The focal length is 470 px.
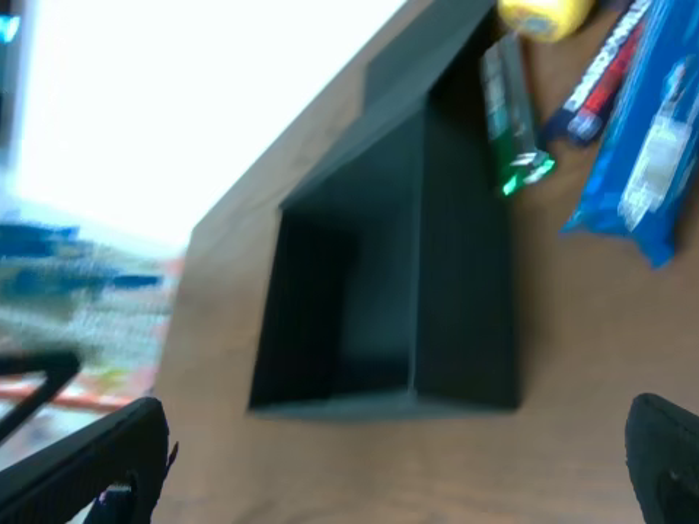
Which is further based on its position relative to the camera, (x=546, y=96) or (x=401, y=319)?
(x=401, y=319)

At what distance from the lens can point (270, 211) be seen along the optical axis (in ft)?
2.179

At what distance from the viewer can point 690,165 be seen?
8.06 inches

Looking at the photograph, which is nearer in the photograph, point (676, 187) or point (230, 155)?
point (676, 187)

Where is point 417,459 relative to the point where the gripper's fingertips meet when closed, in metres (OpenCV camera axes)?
(0.038, 0.098, 0.220)

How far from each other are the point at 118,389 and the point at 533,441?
1.091 m

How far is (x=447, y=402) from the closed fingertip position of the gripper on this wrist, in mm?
152

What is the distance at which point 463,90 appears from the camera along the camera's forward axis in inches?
12.73

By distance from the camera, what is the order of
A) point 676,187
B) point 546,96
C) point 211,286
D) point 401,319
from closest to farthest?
1. point 676,187
2. point 546,96
3. point 401,319
4. point 211,286

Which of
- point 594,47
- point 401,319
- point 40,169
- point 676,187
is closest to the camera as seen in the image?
point 676,187

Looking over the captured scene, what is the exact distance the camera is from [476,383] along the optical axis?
0.250m

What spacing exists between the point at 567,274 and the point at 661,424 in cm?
19.1

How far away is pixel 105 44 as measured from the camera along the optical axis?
0.668 metres

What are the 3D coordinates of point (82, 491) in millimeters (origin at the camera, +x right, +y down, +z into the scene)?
(-40, 34, 74)

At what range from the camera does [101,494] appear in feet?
0.269

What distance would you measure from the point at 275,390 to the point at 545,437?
22.5cm

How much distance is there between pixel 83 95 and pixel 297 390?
61.5 cm

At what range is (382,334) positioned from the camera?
38.1cm

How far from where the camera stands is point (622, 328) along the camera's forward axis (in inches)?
8.77

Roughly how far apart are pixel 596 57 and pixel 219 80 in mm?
554

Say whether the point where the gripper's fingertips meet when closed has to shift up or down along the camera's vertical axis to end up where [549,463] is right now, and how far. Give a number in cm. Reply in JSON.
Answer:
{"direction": "down", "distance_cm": 7.0}

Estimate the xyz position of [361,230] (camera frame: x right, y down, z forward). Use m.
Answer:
(0.013, -0.030, 0.448)

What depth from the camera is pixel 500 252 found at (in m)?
0.293

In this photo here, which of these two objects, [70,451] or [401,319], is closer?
[70,451]

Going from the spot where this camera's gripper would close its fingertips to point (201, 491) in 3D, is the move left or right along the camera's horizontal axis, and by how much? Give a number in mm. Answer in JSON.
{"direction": "left", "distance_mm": 187}

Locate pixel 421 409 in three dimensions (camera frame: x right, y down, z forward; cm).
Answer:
(4.0, 8.2, 25.9)

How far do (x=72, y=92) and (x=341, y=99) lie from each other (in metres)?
0.448
